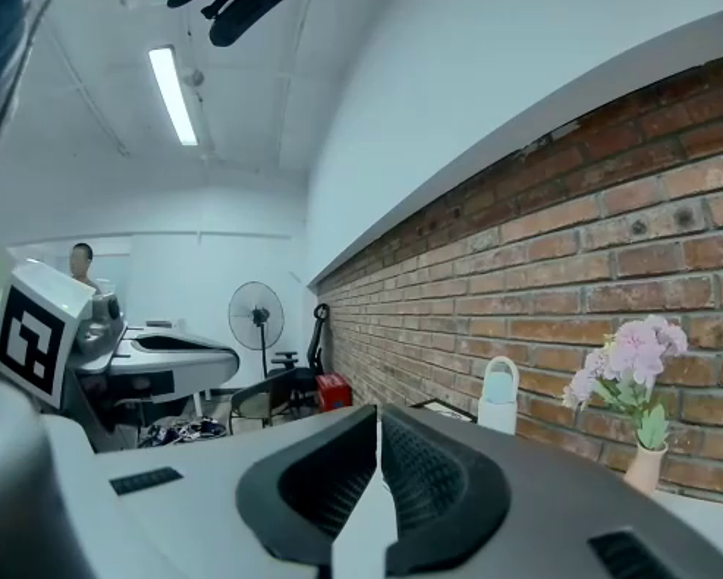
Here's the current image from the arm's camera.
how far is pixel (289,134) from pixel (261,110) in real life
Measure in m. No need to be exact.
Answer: 0.4
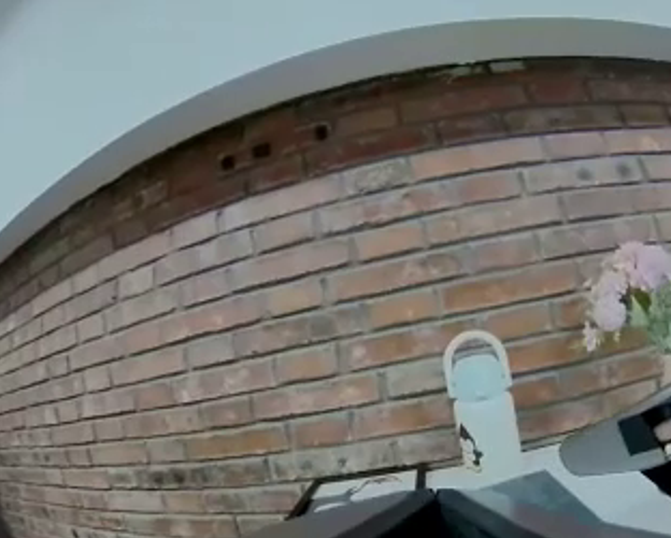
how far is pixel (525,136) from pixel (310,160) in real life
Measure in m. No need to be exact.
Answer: 0.4
